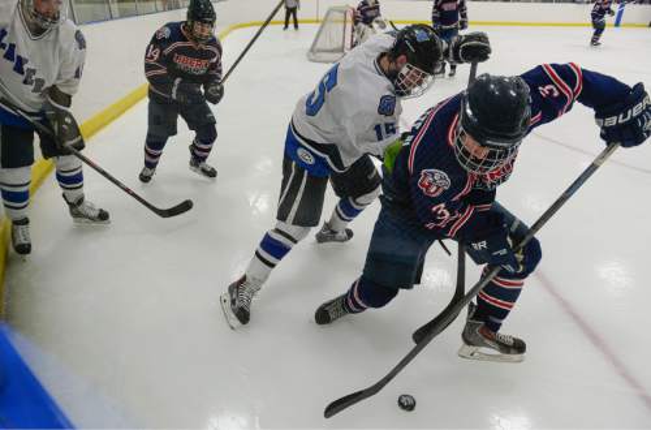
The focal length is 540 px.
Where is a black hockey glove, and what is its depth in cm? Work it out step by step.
Position in the image: (494, 245)
Opposite edges: (487, 214), (512, 272)
Apparent size = sqrt((512 - 487)^2 + (272 - 214)^2) = 63 px
Real size: about 24.6 cm
Distance = focal length * real size / apparent size = 540 * 24.6 / 63 = 210.9 cm
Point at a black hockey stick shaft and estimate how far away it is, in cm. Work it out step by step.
Position in the image: (470, 295)
Opposite edges: (327, 417), (619, 143)
Apparent size = sqrt((619 - 327)^2 + (417 - 143)^2) = 400 px
Real size: about 160.5 cm
Distance = focal length * real size / apparent size = 540 * 160.5 / 400 = 216.7 cm
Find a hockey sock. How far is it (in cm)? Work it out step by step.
Position in the image: (498, 301)
Opposite edges: (483, 321), (513, 279)
Apparent size = sqrt((513 - 483)^2 + (321 - 279)^2) = 52 px
Real size: about 22.1 cm
Distance = focal length * real size / apparent size = 540 * 22.1 / 52 = 229.5 cm
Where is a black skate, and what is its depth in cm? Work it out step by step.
Position in the image: (488, 342)
Opposite edges: (462, 331), (524, 357)
Apparent size = sqrt((524 - 462)^2 + (357 - 331)^2) = 67 px
Real size: about 29.6 cm
Distance = focal length * real size / apparent size = 540 * 29.6 / 67 = 238.6 cm
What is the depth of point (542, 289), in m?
2.939
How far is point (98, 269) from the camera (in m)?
2.945
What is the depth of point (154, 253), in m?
3.119
